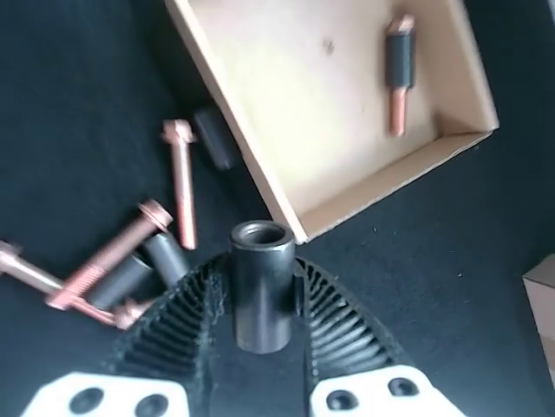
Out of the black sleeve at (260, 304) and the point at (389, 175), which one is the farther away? the point at (389, 175)
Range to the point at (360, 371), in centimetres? 8.4 cm
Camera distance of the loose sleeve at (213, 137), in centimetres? 23.0 cm
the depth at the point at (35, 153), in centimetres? 21.8 cm
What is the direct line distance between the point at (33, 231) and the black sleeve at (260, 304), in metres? 0.169 m
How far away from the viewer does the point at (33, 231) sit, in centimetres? 22.2 cm
